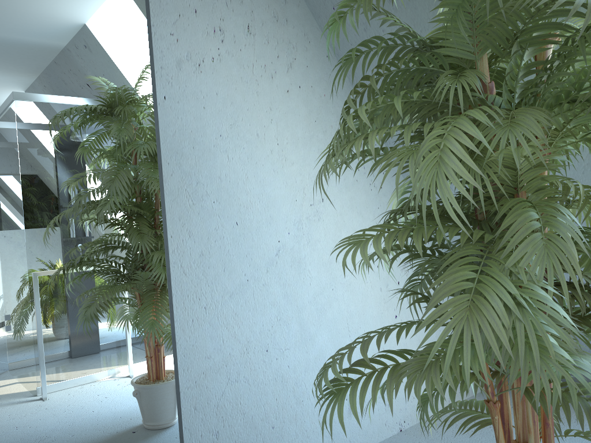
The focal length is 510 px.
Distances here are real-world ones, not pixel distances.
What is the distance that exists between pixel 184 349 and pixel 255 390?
0.36m

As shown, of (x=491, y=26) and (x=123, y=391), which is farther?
(x=123, y=391)

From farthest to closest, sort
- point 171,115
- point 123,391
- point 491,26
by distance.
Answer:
point 171,115 > point 123,391 > point 491,26

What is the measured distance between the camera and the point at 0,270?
1476 millimetres

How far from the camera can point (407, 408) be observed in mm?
2550

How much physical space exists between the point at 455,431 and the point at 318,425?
2.44 ft

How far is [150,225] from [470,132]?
124cm

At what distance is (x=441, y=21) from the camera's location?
44.3 inches

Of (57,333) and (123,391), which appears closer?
(57,333)

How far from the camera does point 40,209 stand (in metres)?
1.55

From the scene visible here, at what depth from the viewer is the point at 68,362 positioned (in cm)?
158

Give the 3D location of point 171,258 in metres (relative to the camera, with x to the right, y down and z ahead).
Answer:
(-0.43, 0.13, 1.79)

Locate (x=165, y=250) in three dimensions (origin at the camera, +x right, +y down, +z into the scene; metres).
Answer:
(-0.46, 0.10, 1.80)

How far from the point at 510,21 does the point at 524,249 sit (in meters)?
0.47

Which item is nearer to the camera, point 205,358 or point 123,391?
point 123,391

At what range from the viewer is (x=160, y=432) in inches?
69.1

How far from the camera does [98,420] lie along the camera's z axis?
1.63m

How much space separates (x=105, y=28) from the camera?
1.70m

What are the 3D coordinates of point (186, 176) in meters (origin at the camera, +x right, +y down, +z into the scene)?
(-0.39, -0.16, 1.85)

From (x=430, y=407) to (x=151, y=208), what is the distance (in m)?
1.11

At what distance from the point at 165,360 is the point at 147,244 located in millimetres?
407

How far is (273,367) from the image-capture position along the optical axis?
205 centimetres

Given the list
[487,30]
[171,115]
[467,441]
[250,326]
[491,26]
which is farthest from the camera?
[467,441]
